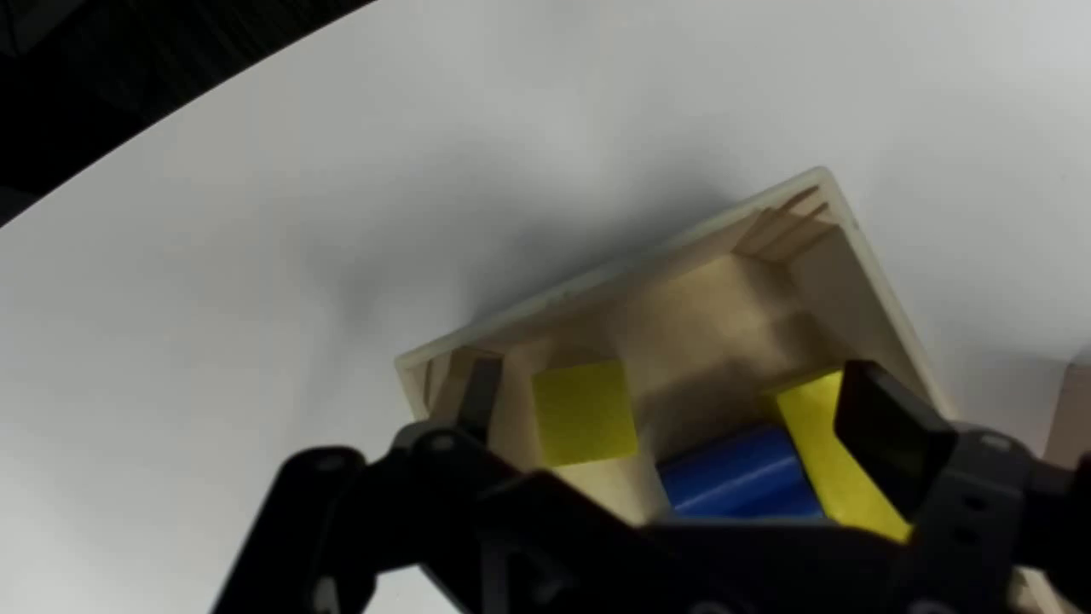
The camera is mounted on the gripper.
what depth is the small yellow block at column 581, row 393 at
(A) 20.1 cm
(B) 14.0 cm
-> A
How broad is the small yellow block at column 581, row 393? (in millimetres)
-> 30 mm
